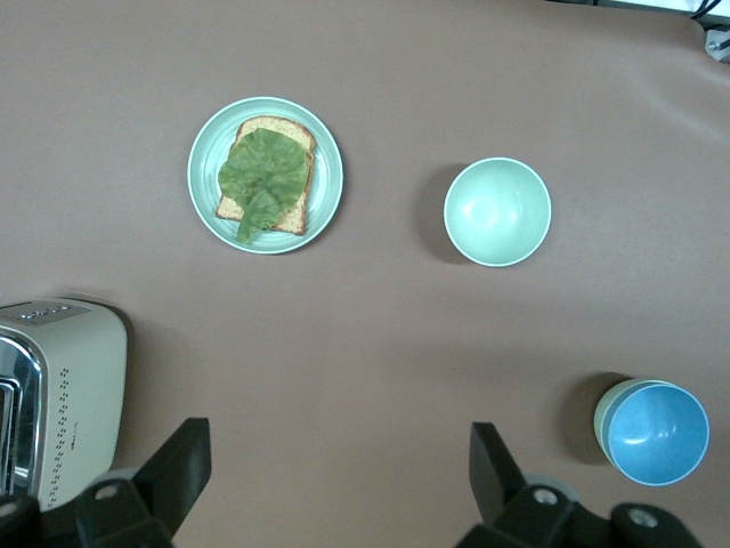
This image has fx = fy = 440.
Not the length, the width: how wide is the green bowl at x=497, y=210?
Answer:
13.3 cm
Looking at the green plate at x=213, y=142, how wide is it?
Answer:
19.9 cm
What depth does the camera see the blue bowl at x=655, y=434 at?
Answer:
60.4 cm
Give me the range from the camera to the green plate at x=213, y=142.
Answer:
57.7 cm
Give the depth of the green bowl at x=497, y=210 relative to the camera.
Answer:
59.7 cm
